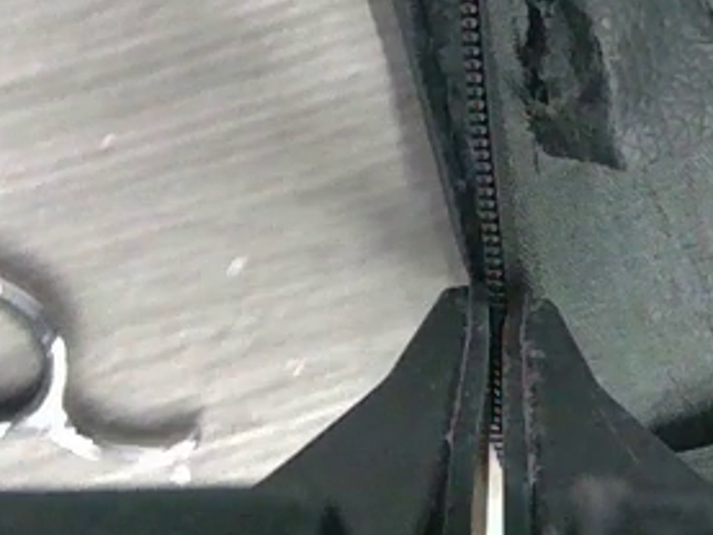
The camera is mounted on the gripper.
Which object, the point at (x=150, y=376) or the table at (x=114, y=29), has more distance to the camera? the point at (x=150, y=376)
